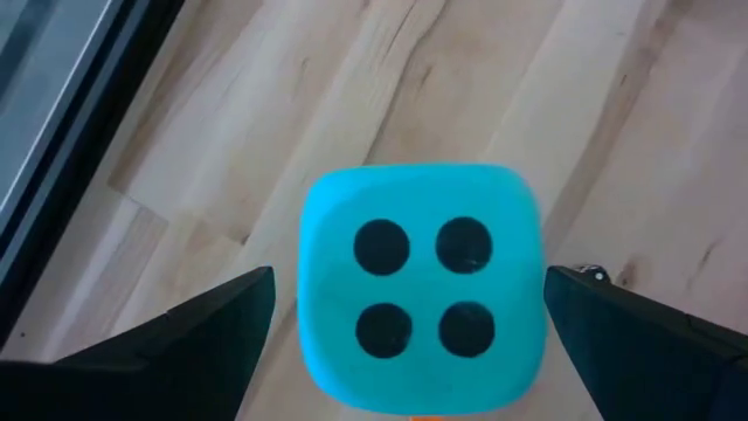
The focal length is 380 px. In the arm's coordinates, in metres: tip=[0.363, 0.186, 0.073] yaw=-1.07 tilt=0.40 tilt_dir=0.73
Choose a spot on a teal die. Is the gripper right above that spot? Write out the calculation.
Teal die: pixel (422, 270)
Where the gripper would land: (412, 277)
Error right in the image: about 0.003 m
Error up in the image: about 0.002 m
Image right, in the arm's axes = (cos(yaw), sin(yaw)) = (cos(-1.07), sin(-1.07)) = (0.480, -0.877)
Image up, in the arm's axes = (-sin(yaw), cos(yaw)) = (0.877, 0.480)
Move = error right * image right + error up * image up = 0.003 * (0.480, -0.877) + 0.002 * (0.877, 0.480) = (0.003, -0.002) m
New position = tip + move = (0.363, 0.186) + (0.003, -0.002) = (0.366, 0.184) m
Distance to move = sqrt(0.003^2 + (-0.002)^2) = 0.004 m
Lined up (within 0.02 m)? 0.004 < 0.02, so yes
